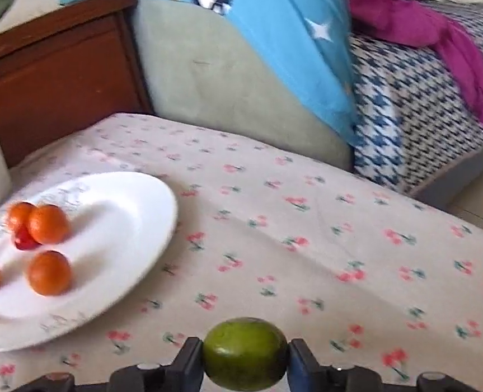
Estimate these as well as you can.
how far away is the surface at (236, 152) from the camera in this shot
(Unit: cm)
38.0 cm.
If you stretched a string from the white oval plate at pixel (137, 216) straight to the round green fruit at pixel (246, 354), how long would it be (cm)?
21.7 cm.
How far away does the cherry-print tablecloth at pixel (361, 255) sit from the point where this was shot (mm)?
244 mm.
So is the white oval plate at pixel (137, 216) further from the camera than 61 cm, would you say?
No.
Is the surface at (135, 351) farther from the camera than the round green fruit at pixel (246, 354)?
Yes.
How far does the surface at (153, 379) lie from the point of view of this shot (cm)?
9.1 cm.
